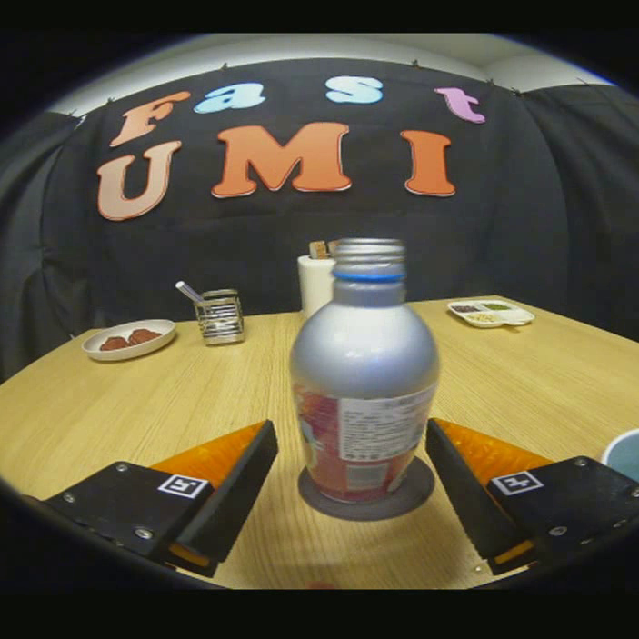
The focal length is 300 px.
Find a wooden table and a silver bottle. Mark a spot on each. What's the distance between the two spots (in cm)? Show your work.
Wooden table: at (116, 412), depth ~ 24.9 cm
Silver bottle: at (364, 375), depth ~ 10.7 cm
Difference in the image plane ~ 27.5 cm
Depth difference = 24.9 - 10.7 = 14.2 cm
Distance = sqrt(difference in the image plane**2 + depth difference**2) = sqrt(27.5**2 + 14.2**2) = 30.9 cm
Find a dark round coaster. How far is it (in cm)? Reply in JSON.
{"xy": [366, 511], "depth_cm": 14.5}
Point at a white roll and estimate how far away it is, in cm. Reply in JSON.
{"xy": [315, 283], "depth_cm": 47.2}
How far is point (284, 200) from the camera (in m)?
0.634
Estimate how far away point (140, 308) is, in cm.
68.0
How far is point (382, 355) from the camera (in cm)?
10.8
